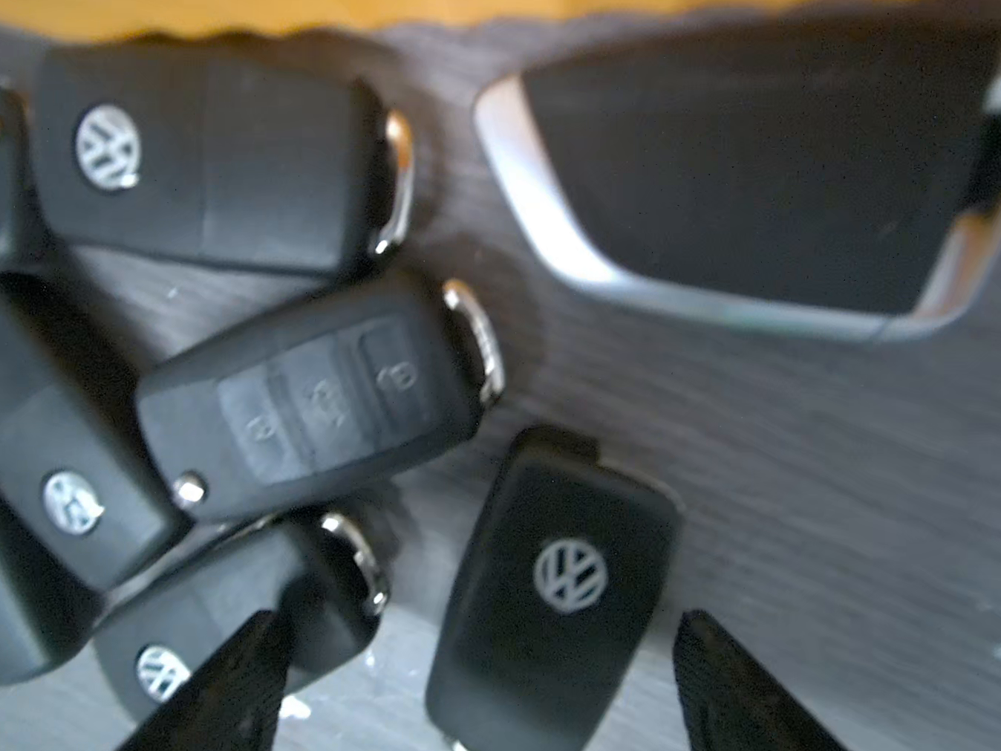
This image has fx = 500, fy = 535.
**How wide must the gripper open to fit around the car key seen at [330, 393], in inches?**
about 1.2 in

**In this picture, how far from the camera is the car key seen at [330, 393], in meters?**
about 0.086 m

